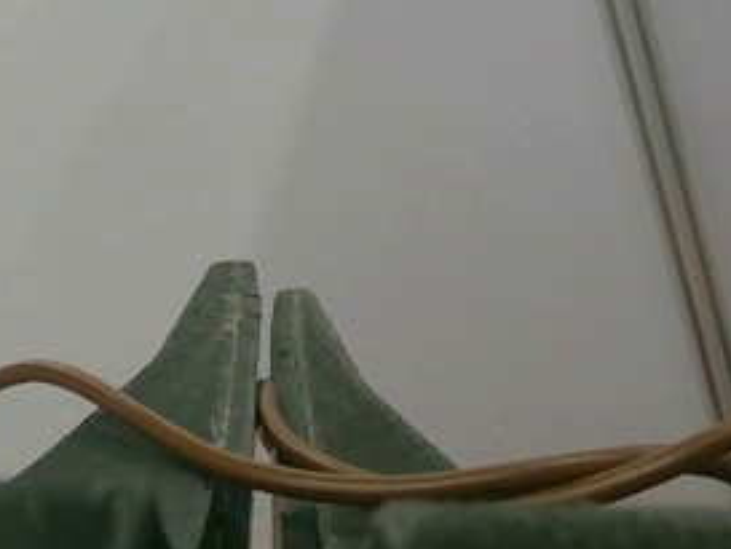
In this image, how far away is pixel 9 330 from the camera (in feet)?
2.337

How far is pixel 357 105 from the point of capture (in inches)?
33.72

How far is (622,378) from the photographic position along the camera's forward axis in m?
1.067

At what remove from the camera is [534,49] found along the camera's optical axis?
3.149ft

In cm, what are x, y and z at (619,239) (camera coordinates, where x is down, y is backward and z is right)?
(-3.3, -104.7, 22.3)

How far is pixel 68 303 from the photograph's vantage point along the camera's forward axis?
2.408 ft

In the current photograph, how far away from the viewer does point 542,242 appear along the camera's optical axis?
0.987 m

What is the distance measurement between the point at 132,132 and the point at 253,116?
0.094 metres

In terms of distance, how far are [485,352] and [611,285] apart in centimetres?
15.6

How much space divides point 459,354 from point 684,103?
0.318m

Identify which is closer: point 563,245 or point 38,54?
point 38,54

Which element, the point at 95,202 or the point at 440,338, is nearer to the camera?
the point at 95,202

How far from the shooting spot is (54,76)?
0.709m

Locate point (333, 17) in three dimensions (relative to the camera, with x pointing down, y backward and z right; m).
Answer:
(-0.188, -0.834, -0.024)

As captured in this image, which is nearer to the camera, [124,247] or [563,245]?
[124,247]

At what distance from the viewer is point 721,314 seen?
1.120 meters

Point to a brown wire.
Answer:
(459, 478)

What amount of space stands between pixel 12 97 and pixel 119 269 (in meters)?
0.133
